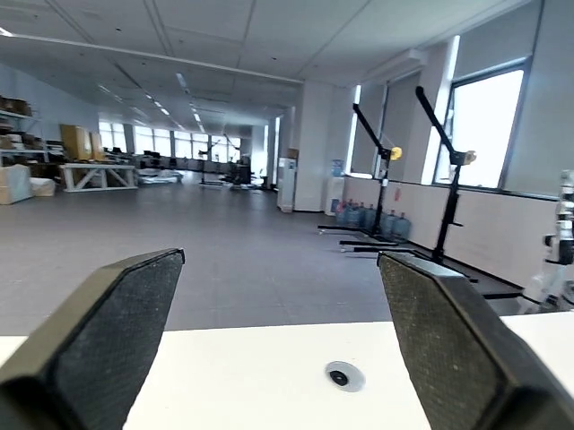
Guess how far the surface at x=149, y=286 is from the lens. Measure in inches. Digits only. 3.1
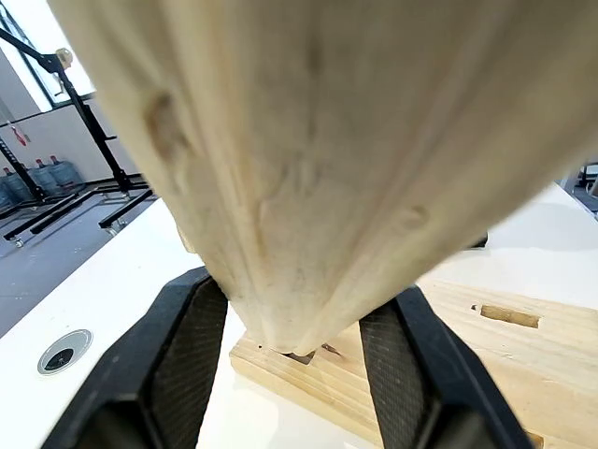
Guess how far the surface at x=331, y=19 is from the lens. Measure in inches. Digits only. 1.8
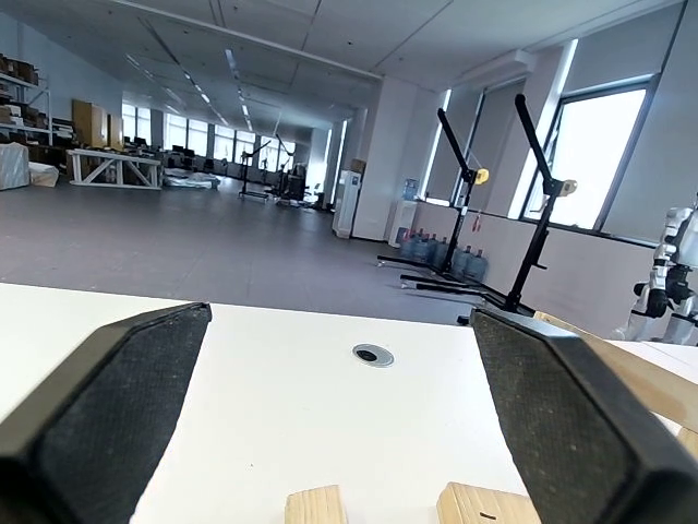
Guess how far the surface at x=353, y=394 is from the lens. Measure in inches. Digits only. 13.4
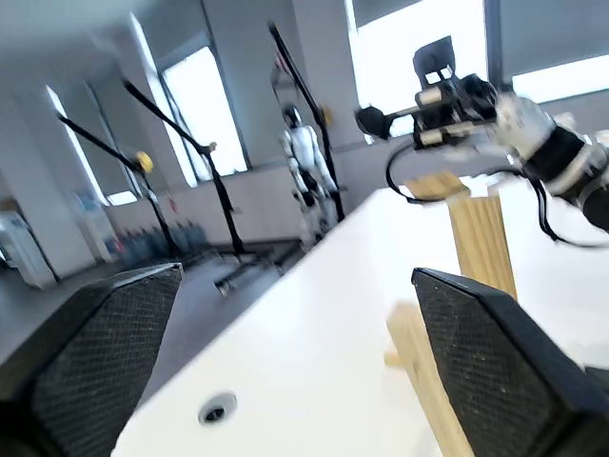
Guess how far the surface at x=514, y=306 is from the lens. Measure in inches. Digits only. 2.5
